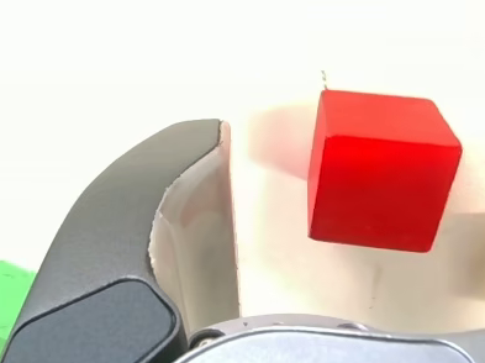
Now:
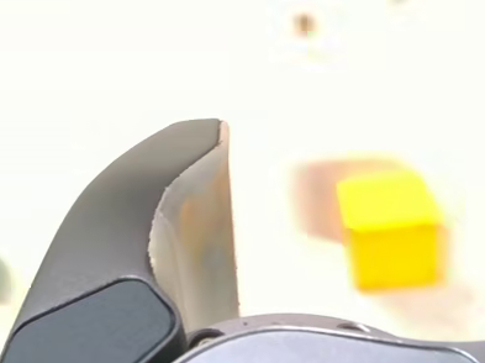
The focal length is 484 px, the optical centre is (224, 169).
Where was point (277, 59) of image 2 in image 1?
[469, 79]
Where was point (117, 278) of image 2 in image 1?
on the gripper
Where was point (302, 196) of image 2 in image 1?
[469, 249]
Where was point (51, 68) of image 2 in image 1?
[167, 81]
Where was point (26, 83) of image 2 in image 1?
[134, 98]
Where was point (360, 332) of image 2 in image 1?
on the gripper
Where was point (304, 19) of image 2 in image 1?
out of view
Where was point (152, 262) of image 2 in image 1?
on the gripper
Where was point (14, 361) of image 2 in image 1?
on the gripper
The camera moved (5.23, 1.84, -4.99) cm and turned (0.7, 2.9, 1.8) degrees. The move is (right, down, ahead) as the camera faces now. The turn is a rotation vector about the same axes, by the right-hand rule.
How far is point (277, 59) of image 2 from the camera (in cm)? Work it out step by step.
Match in image 1: (469, 79)
Lens distortion: small
Corrected for the turn = (469, 79) rotated by (-0.7, -2.9, -1.8) degrees = (436, 80)
Shift in x = 436 - 277 = 159 px
Pixels from centre = 436 - 224 = 212 px
Depth = (focal length * move right - pixels from centre * move ahead) / shift = (484 * 5.23 - 212 * (-4.99)) / 159 = (2531.32 - (-1057.88)) / 159 = 3589.2 / 159 = 22.6 cm
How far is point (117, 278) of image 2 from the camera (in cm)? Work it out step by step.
Match in image 1: it moves with the camera, so can't triangulate
Depth by eye ≈ 7.3 cm
